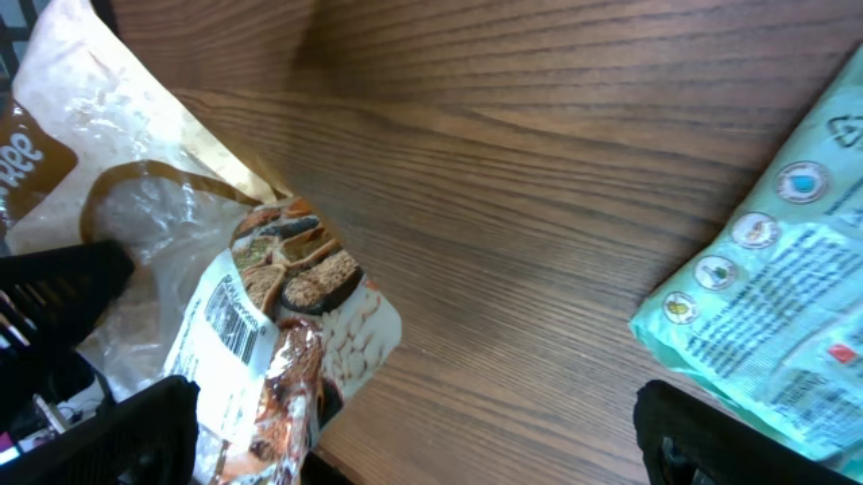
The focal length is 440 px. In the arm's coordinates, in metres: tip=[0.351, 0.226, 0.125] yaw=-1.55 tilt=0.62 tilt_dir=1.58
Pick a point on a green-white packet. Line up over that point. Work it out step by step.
Green-white packet: at (750, 321)
Where the gripper would land: (601, 222)
Error right in the image ≈ 0.060 m
Error up in the image ≈ -0.016 m
Image right, in the arm's axes = (cos(yaw), sin(yaw)) = (cos(-1.55), sin(-1.55)) = (0.021, -1.000)
Image up, in the arm's axes = (-sin(yaw), cos(yaw)) = (1.000, 0.021)
Move = error right × image right + error up × image up = 0.060 × (0.021, -1.000) + (-0.016) × (1.000, 0.021) = (-0.015, -0.060) m
New position = tip + move = (0.351, 0.226) + (-0.015, -0.060) = (0.336, 0.166) m
Length of the move = √((-0.015)² + (-0.060)²) = 0.062 m
Lined up already (within 0.02 m)? 0.062 ≥ 0.02, so no
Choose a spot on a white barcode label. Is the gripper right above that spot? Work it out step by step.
White barcode label: at (220, 354)
Where the gripper would land: (601, 222)
Error right in the image ≈ -0.058 m
Error up in the image ≈ -0.006 m
Image right, in the arm's axes = (cos(yaw), sin(yaw)) = (cos(-1.55), sin(-1.55)) = (0.021, -1.000)
Image up, in the arm's axes = (-sin(yaw), cos(yaw)) = (1.000, 0.021)
Move = error right × image right + error up × image up = -0.058 × (0.021, -1.000) + (-0.006) × (1.000, 0.021) = (-0.007, 0.058) m
New position = tip + move = (0.351, 0.226) + (-0.007, 0.058) = (0.344, 0.284) m
Length of the move = √((-0.007)² + 0.058²) = 0.058 m
Lined up (within 0.02 m)? 0.058 ≥ 0.02, so no
